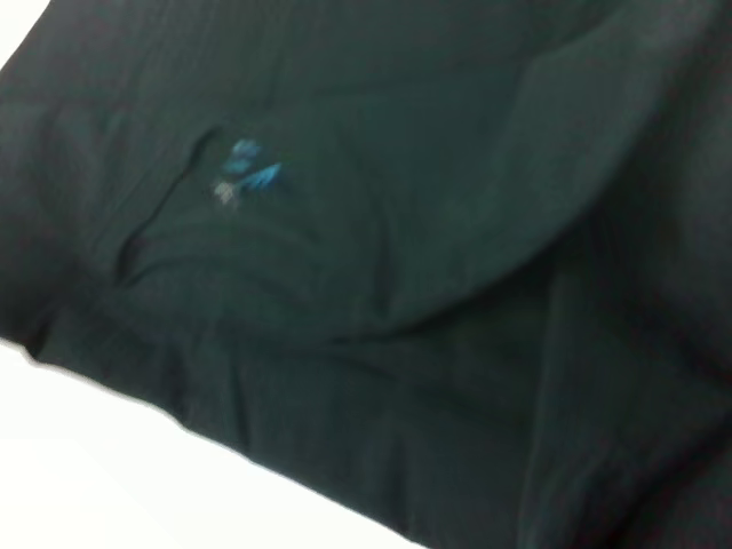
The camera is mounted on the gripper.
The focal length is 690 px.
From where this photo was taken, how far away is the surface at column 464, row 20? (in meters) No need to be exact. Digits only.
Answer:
0.30
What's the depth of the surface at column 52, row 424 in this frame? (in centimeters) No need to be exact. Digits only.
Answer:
40
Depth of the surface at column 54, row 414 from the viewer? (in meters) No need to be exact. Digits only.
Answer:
0.41
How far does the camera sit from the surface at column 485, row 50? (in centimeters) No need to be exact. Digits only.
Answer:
29
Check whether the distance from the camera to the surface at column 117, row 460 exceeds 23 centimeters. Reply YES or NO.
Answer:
YES
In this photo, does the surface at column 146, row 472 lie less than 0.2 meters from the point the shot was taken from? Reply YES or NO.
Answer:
NO
